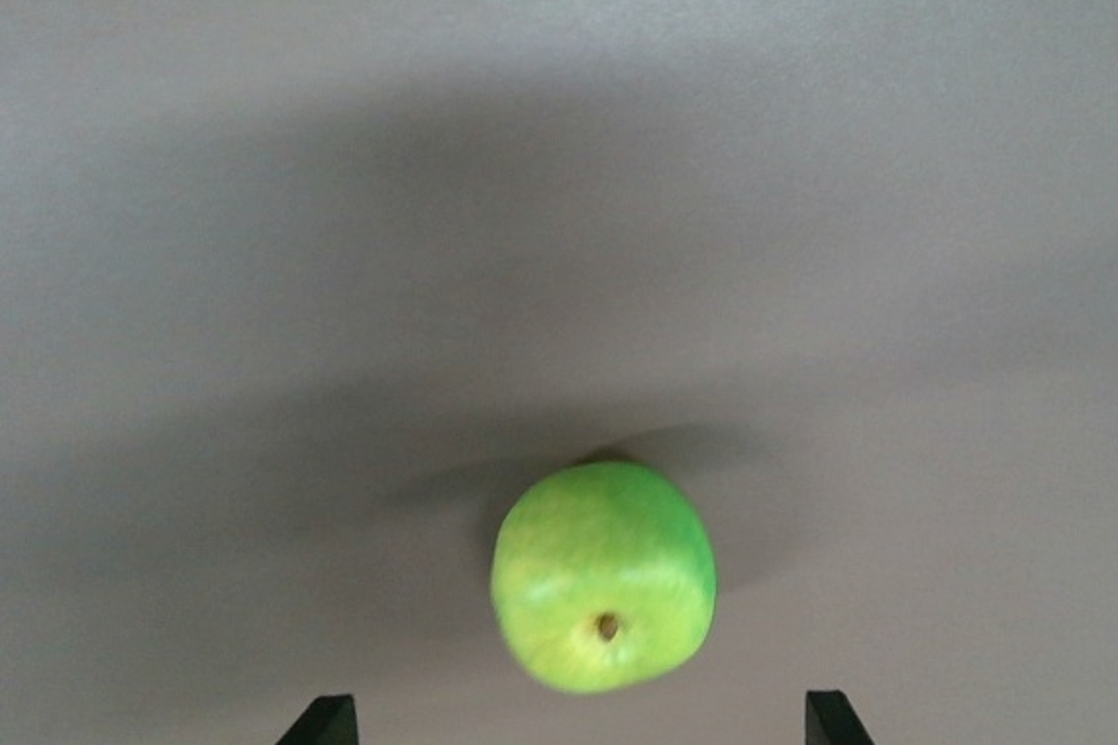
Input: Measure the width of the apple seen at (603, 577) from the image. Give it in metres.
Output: 0.080 metres.
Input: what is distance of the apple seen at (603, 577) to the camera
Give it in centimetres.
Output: 25.7 centimetres.
